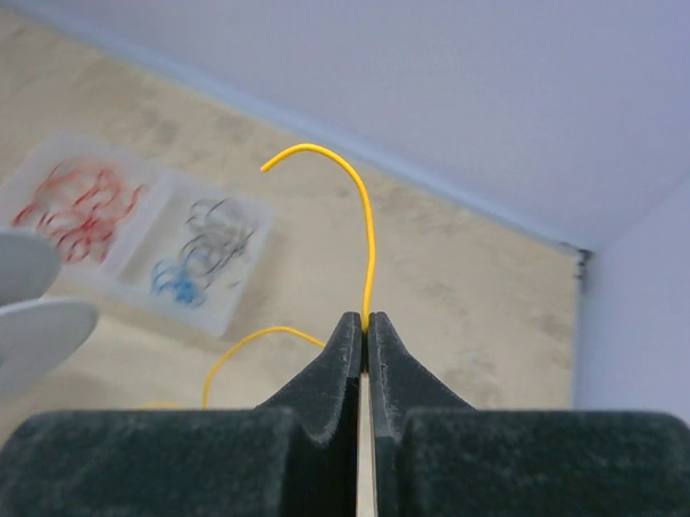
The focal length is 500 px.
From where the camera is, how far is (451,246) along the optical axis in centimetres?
75.6

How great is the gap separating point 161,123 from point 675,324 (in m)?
0.749

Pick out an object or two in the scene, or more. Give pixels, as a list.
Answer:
- yellow cable (367, 217)

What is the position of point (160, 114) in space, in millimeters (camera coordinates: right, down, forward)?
(-275, -216, 756)

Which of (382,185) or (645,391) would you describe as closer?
(645,391)

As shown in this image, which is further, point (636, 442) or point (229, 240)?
point (229, 240)

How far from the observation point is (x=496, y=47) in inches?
24.43

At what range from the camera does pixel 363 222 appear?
0.739 m

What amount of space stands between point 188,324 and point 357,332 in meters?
0.496

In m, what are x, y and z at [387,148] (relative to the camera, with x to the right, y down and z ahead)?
(0.069, -0.179, 0.807)

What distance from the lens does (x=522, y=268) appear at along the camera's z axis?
76.8 cm

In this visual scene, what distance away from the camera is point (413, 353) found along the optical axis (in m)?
0.641

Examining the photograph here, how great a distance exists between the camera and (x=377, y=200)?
76.9 centimetres

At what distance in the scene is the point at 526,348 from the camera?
68.8 cm

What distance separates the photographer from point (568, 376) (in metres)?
0.678

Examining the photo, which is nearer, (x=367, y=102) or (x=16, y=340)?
(x=16, y=340)

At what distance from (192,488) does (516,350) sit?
2.315 feet

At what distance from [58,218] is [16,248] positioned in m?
0.273
